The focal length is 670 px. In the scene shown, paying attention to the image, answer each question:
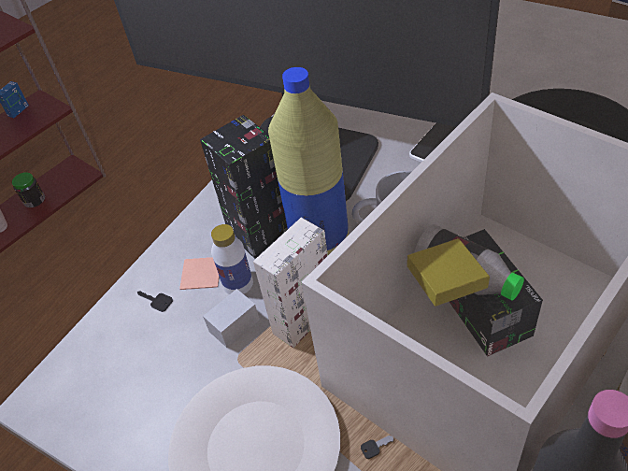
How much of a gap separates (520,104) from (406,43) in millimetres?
170

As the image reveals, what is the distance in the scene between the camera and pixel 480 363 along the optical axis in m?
0.852

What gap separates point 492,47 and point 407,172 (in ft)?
0.731

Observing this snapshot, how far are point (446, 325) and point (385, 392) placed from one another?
0.647ft

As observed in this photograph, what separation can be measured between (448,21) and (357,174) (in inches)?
12.66

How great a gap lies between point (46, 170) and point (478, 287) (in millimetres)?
2025

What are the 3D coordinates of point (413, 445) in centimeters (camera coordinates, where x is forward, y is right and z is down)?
(77.7, 11.6, 24.4)

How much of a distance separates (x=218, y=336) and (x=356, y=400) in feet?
0.713

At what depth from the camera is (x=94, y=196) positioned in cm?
228.1

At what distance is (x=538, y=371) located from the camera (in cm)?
83.5

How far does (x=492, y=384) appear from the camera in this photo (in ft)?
2.724

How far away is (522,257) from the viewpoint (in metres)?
0.956

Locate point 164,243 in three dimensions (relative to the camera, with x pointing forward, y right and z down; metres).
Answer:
(1.052, -0.233, 0.012)

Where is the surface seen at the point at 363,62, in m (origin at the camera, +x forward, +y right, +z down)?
(0.939, 0.070, -0.243)

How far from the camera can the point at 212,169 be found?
3.069 feet

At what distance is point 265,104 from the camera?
2523 mm

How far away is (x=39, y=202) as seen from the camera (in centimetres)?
225.3

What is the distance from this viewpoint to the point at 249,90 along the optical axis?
2592mm
